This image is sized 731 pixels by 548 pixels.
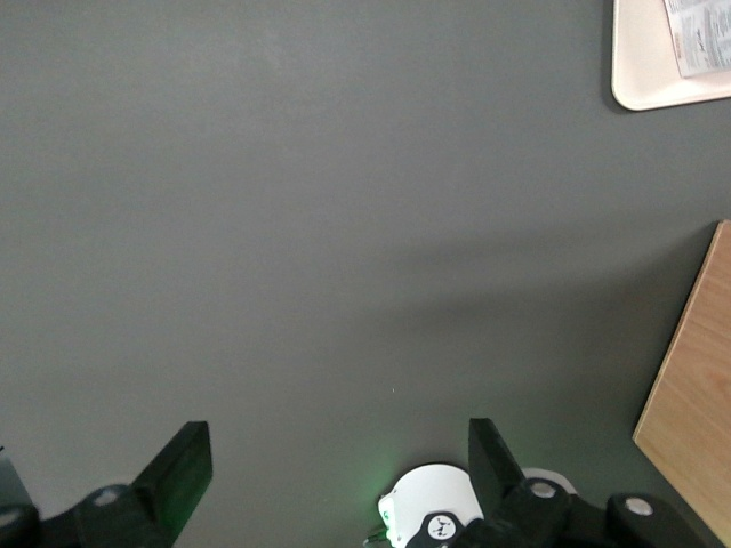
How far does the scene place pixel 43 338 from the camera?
64.8 centimetres

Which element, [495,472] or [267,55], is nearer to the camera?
[495,472]

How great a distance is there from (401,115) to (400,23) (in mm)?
102

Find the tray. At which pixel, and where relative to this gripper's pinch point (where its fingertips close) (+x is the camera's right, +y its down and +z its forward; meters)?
(645,80), offset (0.345, -0.292, 0.366)

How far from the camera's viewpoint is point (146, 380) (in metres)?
0.670

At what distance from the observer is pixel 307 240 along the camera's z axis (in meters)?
0.598

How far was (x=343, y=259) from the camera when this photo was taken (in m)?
0.606

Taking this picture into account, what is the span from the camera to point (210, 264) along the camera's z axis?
0.610m

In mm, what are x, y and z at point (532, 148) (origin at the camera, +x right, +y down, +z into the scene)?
(207, -166, 558)

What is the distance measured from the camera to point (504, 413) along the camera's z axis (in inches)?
26.99

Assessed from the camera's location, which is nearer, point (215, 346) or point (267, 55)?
point (267, 55)

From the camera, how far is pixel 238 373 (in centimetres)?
66.5

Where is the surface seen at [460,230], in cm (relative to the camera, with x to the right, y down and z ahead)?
(12.3, -6.7, 59.2)

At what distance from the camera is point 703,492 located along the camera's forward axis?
1.837ft

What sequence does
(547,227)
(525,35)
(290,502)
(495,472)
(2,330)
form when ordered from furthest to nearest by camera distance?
(290,502), (2,330), (547,227), (525,35), (495,472)

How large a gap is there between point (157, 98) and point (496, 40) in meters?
0.415

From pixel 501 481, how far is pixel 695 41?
62.6 cm

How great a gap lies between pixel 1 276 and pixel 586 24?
2.719 feet
